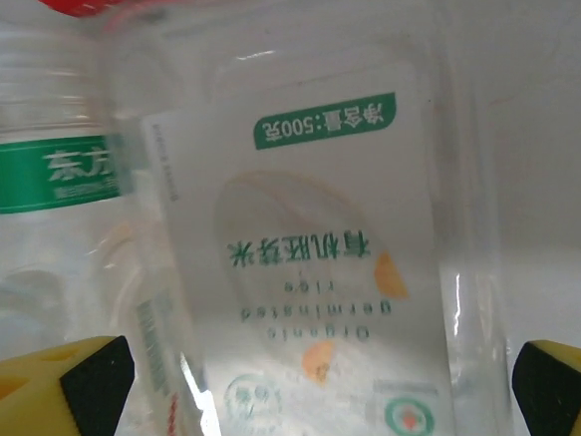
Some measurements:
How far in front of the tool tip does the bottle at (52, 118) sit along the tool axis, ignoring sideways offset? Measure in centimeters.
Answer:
~8.3cm
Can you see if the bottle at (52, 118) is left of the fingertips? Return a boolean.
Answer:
true
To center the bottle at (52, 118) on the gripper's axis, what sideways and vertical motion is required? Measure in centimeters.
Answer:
left: 10.6cm; up: 3.9cm
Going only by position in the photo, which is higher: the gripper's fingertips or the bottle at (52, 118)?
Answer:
the bottle at (52, 118)
